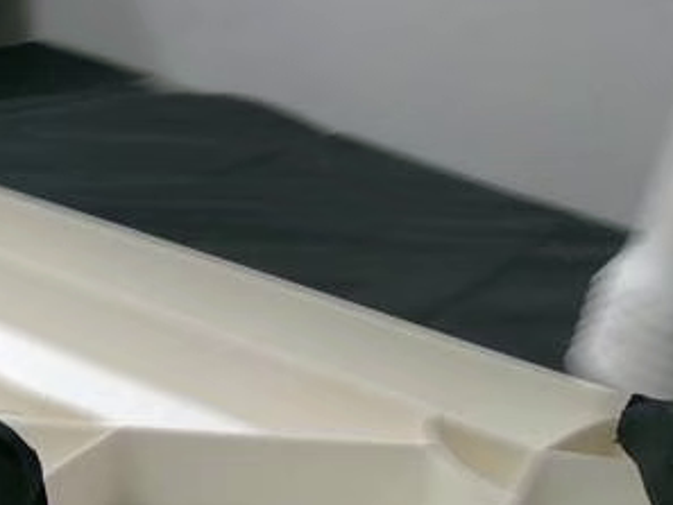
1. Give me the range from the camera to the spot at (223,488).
26.8cm
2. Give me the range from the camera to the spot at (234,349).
33.0cm
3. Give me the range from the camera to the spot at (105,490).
25.5cm
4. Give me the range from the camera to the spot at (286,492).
27.1cm
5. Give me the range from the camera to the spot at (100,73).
82.3cm
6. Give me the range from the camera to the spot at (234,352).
32.9cm
